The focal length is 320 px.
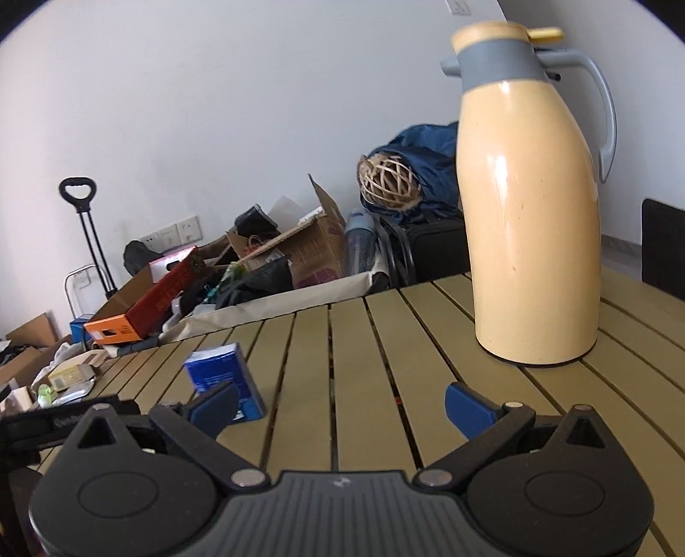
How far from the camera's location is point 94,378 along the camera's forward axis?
47.1 cm

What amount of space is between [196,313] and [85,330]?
40.3 centimetres

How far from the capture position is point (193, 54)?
78.0 cm

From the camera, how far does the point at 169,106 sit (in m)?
0.847

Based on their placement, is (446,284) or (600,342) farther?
(446,284)

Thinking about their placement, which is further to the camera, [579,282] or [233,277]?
[233,277]

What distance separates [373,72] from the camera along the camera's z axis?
0.873 m

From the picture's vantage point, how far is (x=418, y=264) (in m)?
0.601

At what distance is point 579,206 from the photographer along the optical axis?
0.194 metres

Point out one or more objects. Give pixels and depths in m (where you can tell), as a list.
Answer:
- tissue pack (223, 376)
- yellow thermos (529, 206): 0.206 m

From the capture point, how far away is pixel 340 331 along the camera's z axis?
43.4 cm

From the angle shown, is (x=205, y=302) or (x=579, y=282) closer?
(x=579, y=282)

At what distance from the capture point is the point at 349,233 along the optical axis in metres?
0.690

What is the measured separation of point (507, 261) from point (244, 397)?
0.261 m

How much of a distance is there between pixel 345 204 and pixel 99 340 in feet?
2.822

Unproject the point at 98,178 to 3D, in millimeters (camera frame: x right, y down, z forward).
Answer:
(-971, -518, 899)

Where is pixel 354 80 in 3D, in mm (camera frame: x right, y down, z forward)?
(36, -778, 881)

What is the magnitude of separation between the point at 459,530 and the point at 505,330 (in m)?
0.256
